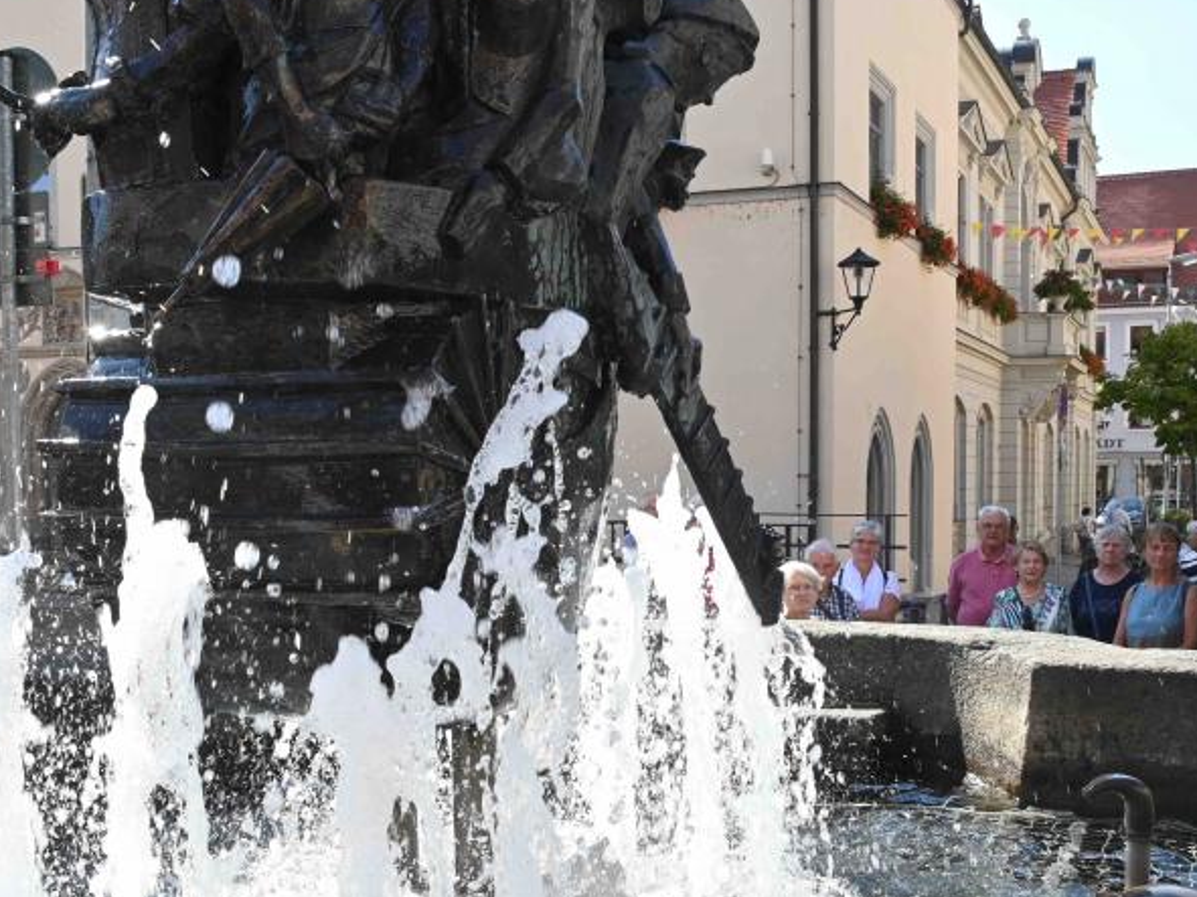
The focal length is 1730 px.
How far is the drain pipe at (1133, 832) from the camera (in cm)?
388.1
